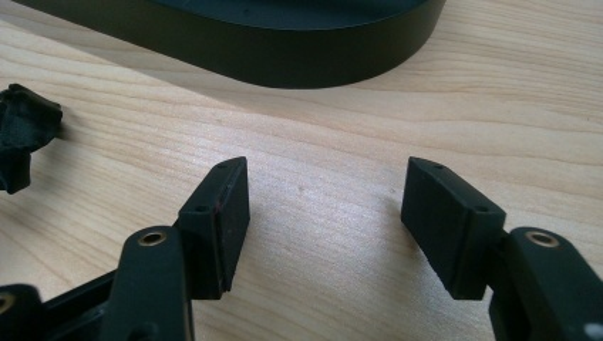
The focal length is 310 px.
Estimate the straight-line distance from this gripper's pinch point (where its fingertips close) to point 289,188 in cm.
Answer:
1.3

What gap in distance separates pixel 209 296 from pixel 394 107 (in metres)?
0.104

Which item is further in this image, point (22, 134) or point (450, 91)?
point (450, 91)

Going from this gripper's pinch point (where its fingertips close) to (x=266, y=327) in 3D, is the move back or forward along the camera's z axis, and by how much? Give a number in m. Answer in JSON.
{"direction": "back", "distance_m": 0.021}

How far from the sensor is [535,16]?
164 mm

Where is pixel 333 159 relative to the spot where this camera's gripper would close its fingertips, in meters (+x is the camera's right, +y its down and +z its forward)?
(0.004, -0.011, 0.007)

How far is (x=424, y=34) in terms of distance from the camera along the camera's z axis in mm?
141

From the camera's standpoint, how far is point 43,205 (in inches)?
4.35

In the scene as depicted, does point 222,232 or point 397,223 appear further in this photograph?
point 397,223

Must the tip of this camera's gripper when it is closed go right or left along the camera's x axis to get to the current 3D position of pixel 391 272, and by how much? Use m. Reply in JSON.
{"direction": "right", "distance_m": 0.020}

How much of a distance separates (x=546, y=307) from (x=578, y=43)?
16.9 cm

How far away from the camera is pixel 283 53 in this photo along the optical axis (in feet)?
0.391

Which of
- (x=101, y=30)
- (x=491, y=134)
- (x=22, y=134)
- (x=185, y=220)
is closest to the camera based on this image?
(x=185, y=220)

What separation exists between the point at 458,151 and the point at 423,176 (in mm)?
50

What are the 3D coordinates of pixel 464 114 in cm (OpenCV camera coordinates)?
(6.9, -2.4, 13.0)

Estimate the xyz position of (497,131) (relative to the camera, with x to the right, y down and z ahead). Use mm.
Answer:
(81, -16, 126)

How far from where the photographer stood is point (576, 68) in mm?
144

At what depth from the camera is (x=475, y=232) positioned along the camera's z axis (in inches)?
2.55

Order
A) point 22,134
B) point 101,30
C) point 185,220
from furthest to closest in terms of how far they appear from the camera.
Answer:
point 101,30 → point 22,134 → point 185,220

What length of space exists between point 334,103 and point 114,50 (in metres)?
0.112

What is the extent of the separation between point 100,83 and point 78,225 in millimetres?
69

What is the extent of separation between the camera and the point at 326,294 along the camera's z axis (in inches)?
3.76

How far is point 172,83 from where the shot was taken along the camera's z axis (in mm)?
140

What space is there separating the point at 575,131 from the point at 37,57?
0.802 feet

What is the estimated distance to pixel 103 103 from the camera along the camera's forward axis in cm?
13.4

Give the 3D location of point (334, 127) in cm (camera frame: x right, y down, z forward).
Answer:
(1.4, -1.8, 12.7)

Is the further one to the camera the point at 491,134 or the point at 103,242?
the point at 491,134
